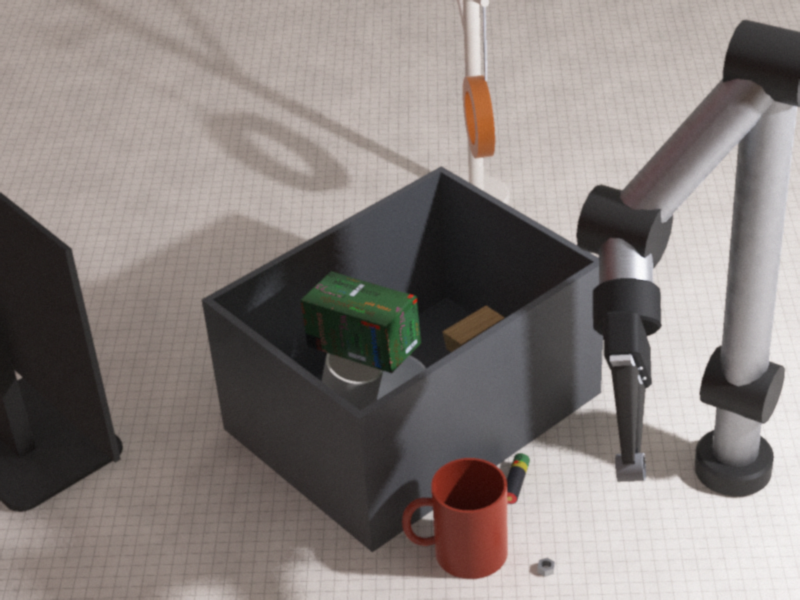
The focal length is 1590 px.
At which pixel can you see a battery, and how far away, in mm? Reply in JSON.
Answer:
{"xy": [516, 476], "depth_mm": 1967}

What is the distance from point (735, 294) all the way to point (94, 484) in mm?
838

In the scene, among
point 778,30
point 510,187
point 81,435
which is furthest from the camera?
point 510,187

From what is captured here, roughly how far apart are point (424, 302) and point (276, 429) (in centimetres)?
37.4

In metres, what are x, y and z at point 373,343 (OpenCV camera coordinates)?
(-0.032, 0.052, 1.922)

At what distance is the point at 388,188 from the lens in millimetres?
2496

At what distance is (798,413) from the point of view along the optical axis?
205.5cm

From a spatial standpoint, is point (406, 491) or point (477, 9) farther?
point (477, 9)

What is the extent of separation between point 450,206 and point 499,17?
2.753 feet

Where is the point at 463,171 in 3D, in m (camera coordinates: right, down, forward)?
(0.101, -0.203, 2.521)

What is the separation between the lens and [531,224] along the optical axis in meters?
2.04

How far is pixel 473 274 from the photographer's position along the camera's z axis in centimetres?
219.2

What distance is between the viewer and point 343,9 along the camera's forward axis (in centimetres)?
294.9

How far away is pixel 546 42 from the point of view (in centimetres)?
281.6

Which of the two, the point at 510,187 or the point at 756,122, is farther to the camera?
the point at 510,187

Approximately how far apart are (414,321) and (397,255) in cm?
22.5

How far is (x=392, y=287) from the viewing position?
7.152ft

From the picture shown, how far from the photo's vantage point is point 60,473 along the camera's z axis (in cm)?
203.0
